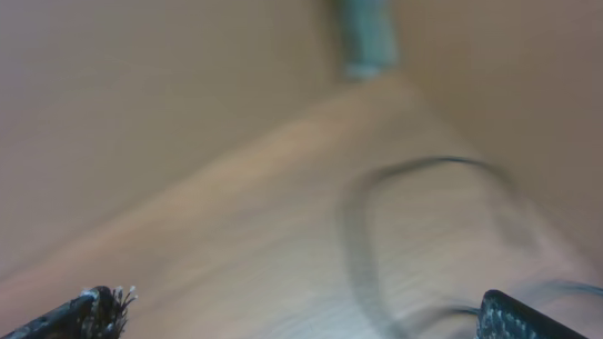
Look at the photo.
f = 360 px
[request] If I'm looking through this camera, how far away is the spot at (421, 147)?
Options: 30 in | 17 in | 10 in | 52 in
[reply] 17 in
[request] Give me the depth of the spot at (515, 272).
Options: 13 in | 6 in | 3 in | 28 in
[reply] 13 in
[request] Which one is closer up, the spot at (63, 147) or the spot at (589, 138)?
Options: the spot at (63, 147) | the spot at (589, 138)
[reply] the spot at (589, 138)
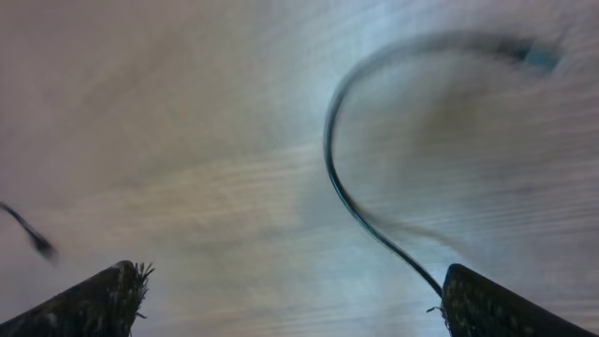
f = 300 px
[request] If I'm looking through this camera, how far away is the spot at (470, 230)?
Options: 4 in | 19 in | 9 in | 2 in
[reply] 9 in
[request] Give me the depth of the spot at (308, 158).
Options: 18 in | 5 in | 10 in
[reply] 10 in
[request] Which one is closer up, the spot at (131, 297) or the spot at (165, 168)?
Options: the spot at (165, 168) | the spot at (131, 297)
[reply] the spot at (131, 297)
